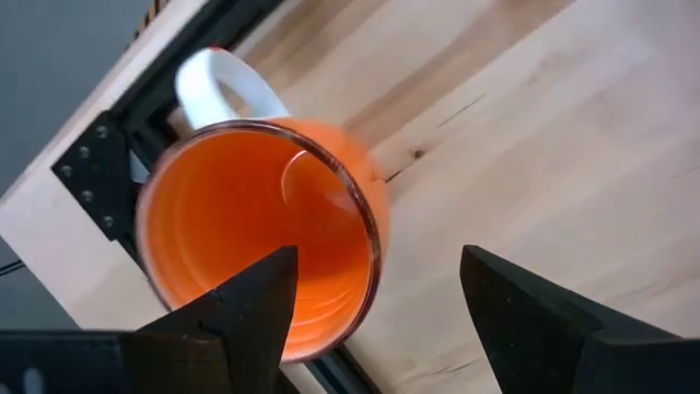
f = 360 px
Which would a tape measure from the camera show a bigger reading for, the orange mug or the white handle? the orange mug
If you swept your gaze across the photo from one side edge to the other, which edge, right or left, should you start from to reach the white handle as late as possible? right
If the white handle were pushed to the right in the image, would it end up nearer the photo's centre? yes
If the white handle and the orange mug were slid sideways until both sat on one line of sight from the camera, which would block the view of the other, the white handle or the orange mug? the white handle
